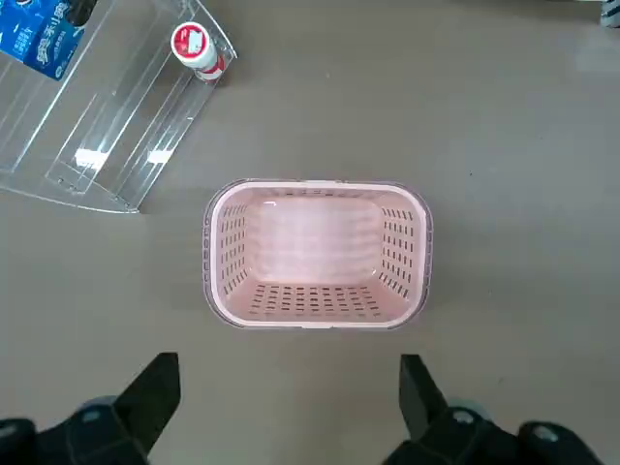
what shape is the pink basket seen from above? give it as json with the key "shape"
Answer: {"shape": "rounded rectangle"}
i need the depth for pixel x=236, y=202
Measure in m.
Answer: 0.542
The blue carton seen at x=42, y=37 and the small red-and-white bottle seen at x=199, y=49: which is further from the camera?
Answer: small red-and-white bottle
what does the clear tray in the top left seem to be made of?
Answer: clear plastic
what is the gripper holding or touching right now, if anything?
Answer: nothing
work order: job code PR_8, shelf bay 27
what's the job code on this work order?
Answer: PR_8
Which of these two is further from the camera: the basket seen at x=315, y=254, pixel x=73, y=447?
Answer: basket seen at x=315, y=254
